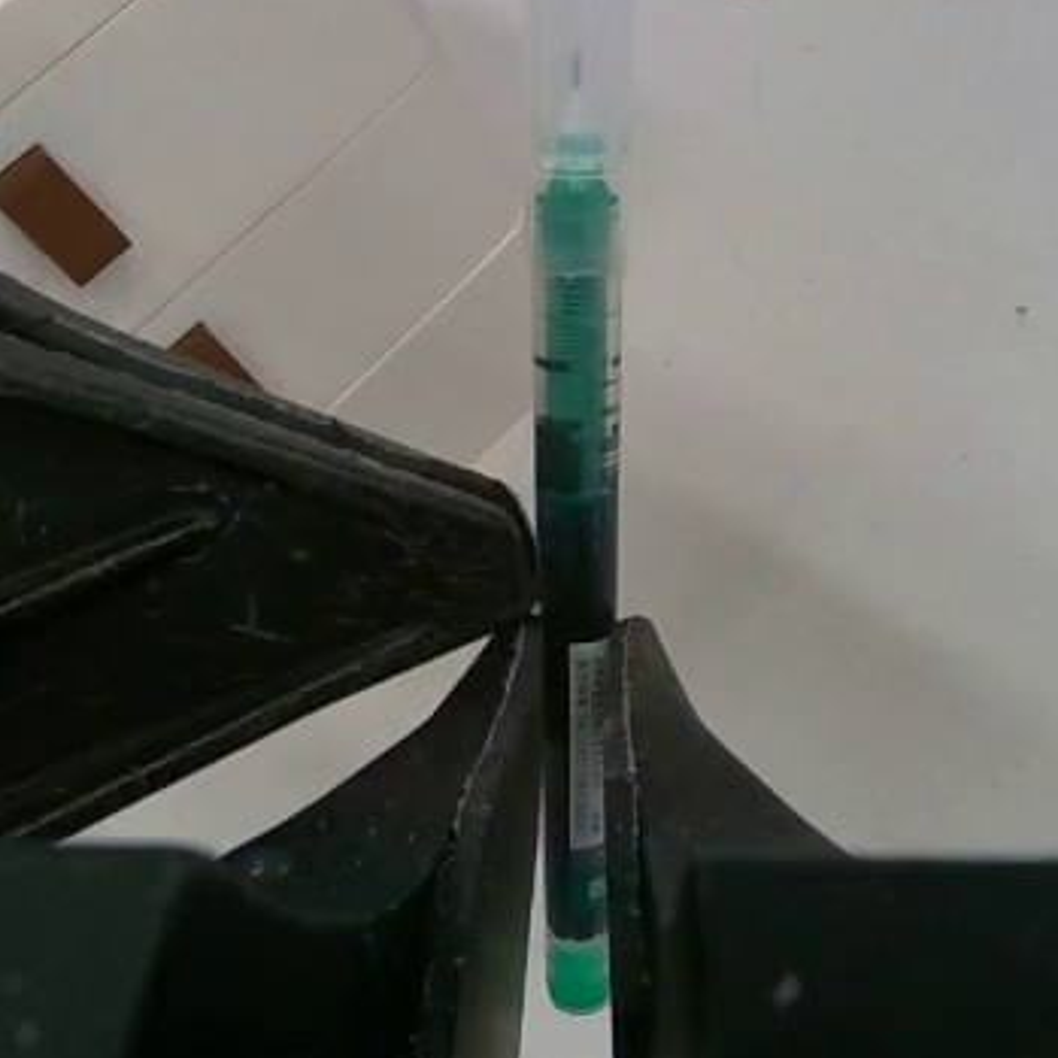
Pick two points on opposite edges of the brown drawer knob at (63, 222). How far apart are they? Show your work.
True size ≈ 3.7 cm
Edges: (8, 168), (107, 266)
Apparent size = √((107 − 8)² + (266 − 168)²) = 139 px
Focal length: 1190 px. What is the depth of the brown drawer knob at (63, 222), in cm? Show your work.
Distance = focal length × true size ÷ apparent size = 1190 × 3.7 ÷ 139 = 31.7 cm
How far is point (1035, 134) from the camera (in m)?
0.50
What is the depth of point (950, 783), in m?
0.37
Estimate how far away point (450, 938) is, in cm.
7.8
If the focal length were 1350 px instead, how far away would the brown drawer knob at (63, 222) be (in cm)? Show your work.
Distance = focal length × true size ÷ apparent size = 1350 × 3.7 ÷ 139 = 35.9 cm
